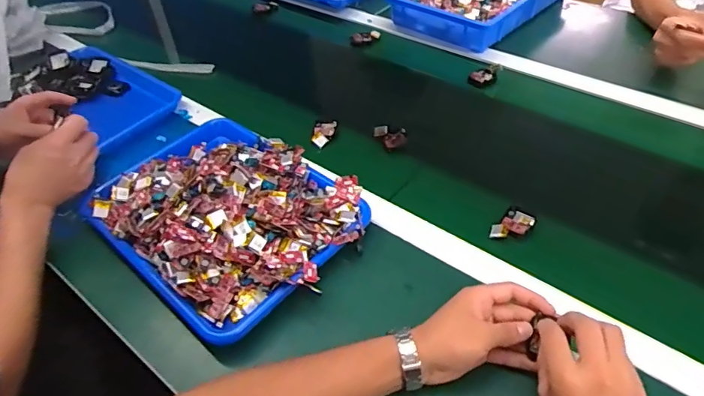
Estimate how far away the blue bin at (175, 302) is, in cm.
61.9
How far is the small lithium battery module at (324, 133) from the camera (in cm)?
76.6
